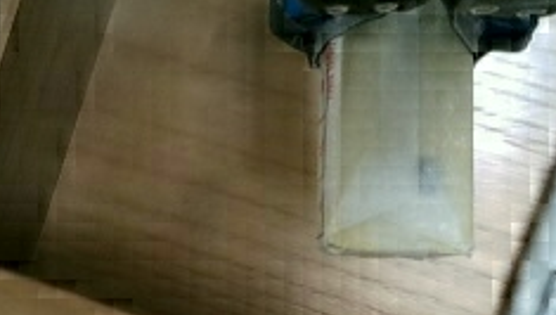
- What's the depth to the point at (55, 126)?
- Its depth is about 11.5 in.
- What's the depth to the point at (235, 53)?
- Its depth is about 12.2 in.
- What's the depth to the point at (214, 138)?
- Its depth is about 12.2 in.
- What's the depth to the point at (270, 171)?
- Its depth is about 12.1 in.
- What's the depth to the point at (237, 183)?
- Its depth is about 12.1 in.
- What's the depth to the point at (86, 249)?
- Its depth is about 12.3 in.
